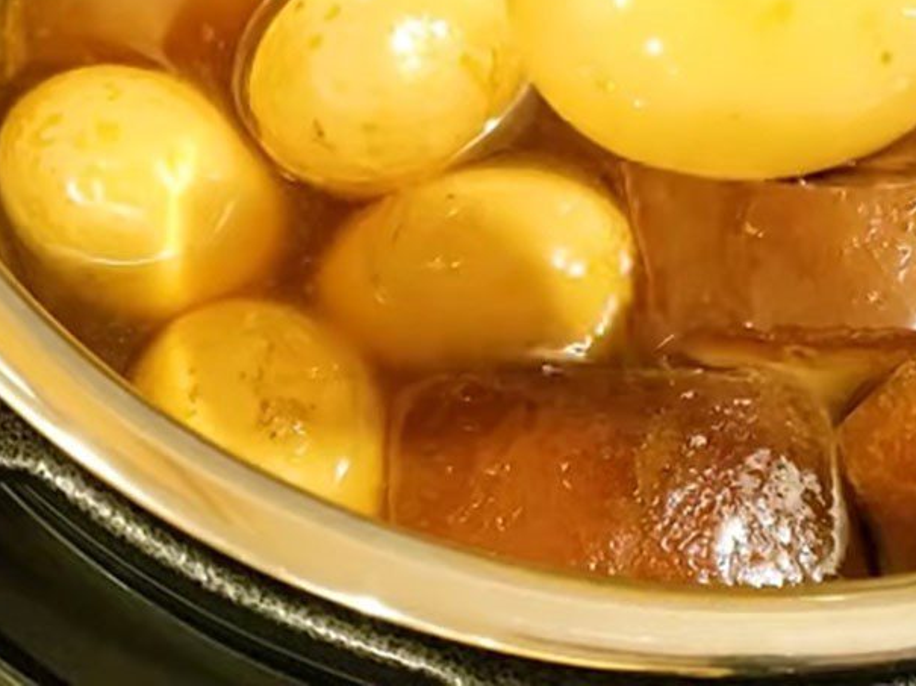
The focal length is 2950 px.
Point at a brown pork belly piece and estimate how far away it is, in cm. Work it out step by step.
Position in the image: (627, 473)
Opposite edges: (391, 450), (841, 495)
Size in pixels = √((841 - 391)² + (495 - 450)²) = 452 px
Actual size ≈ 6.1 cm
Depth = focal length × actual size / size in pixels = 2950 × 6.1 / 452 = 39.8 cm
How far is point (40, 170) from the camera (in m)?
0.417
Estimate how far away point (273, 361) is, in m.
0.405
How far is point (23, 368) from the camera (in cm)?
34.3
